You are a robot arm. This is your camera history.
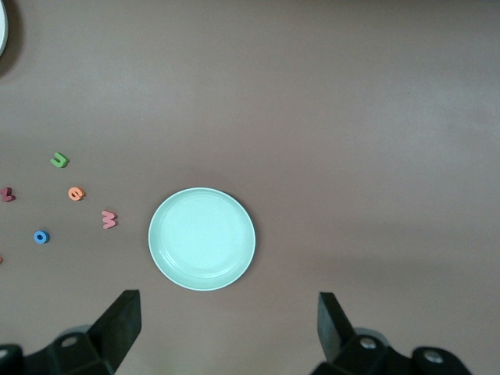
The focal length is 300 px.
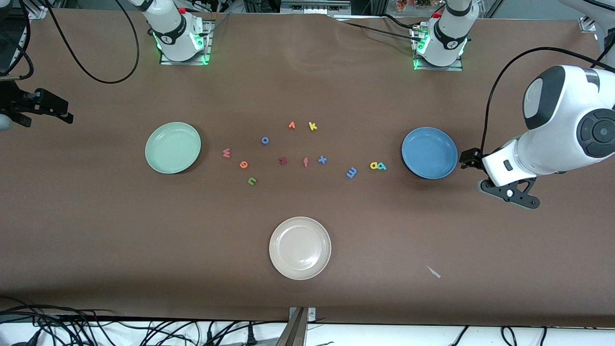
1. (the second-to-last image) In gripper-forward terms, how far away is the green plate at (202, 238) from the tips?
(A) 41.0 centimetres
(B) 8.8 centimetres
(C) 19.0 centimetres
A
